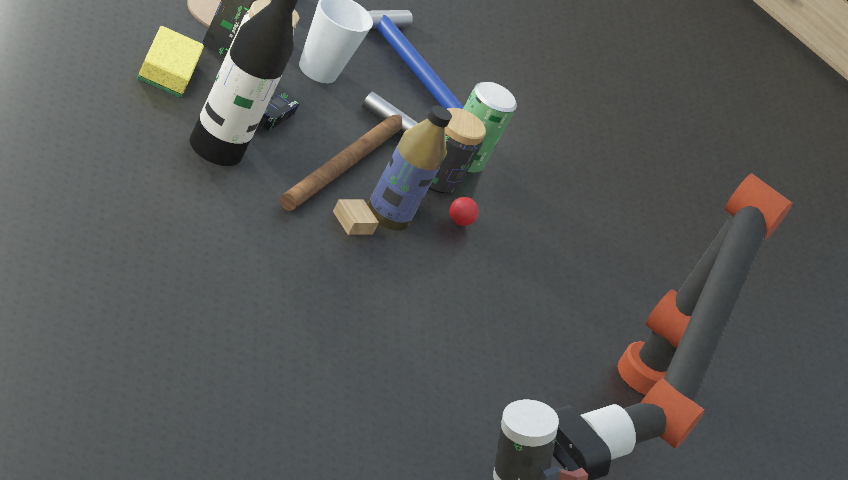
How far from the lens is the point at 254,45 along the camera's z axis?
3200 millimetres

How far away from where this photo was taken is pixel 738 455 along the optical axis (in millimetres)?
3290

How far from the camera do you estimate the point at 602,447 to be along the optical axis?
9.638ft

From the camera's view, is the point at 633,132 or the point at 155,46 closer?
the point at 155,46

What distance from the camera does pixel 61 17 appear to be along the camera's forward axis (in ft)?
11.22

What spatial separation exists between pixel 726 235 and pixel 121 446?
87.8 centimetres

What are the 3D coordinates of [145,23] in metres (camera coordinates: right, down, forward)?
(-0.394, -0.306, 3.496)

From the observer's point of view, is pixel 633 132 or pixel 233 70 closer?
pixel 233 70

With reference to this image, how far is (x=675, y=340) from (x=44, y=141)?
0.86m

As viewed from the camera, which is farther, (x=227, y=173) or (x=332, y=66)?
(x=332, y=66)

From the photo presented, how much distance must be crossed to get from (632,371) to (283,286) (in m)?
0.49

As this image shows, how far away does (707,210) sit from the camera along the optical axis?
12.297ft

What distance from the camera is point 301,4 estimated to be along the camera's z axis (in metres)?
3.71

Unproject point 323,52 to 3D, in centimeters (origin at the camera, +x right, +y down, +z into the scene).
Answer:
(-14.4, -26.8, 353.4)

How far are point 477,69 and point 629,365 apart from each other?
0.68 m

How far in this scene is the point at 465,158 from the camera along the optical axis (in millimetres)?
3440

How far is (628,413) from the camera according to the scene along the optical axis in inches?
117.86
